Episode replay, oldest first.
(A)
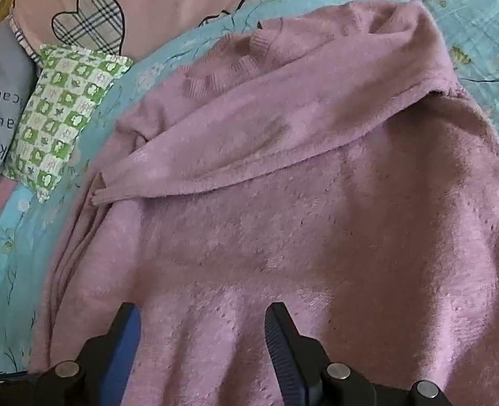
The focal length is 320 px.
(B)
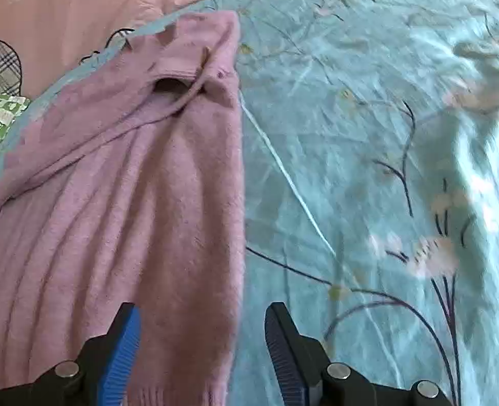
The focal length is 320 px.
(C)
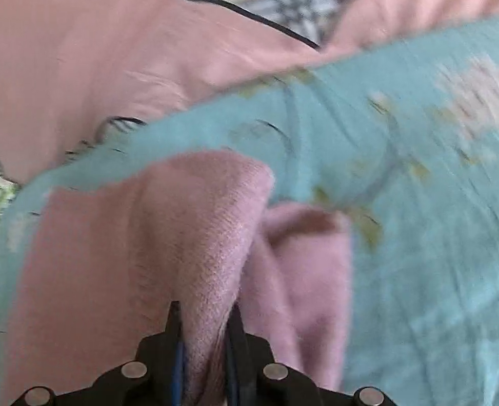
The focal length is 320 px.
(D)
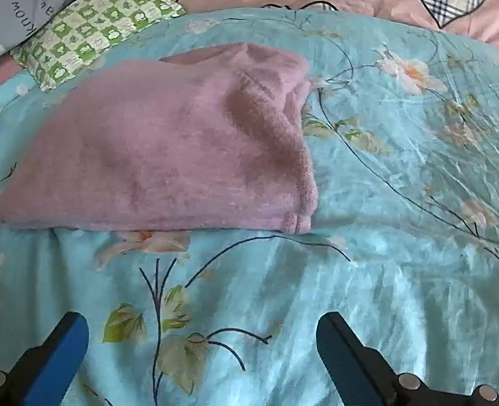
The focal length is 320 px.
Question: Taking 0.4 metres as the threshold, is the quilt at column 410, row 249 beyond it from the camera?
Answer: Nope.

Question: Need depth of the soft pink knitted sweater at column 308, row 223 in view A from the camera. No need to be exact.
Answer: 0.22 metres.

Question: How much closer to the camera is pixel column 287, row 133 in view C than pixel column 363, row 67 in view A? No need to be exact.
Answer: 0.06 metres.

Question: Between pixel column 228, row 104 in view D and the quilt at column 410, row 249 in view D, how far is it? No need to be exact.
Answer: 0.15 metres.

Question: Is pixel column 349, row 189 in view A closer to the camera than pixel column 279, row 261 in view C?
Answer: Nope.

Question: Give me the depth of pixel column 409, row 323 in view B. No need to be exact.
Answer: 0.12 metres.

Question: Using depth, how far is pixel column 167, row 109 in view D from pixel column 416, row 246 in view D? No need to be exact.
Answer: 0.19 metres.

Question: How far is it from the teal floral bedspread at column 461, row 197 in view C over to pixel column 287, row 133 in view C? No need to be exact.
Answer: 0.12 metres.

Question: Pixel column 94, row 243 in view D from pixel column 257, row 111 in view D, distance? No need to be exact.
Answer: 0.14 metres.

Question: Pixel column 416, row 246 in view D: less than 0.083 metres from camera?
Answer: Nope.

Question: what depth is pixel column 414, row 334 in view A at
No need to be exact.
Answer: 0.14 metres.

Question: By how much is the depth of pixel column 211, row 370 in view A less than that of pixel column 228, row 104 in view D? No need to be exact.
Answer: 0.04 metres.

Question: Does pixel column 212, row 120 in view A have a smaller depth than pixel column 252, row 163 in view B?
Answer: Nope.

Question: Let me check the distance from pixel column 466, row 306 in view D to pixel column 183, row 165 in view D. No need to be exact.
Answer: 0.18 metres.

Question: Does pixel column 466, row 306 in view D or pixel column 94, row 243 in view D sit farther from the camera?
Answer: Pixel column 94, row 243 in view D.

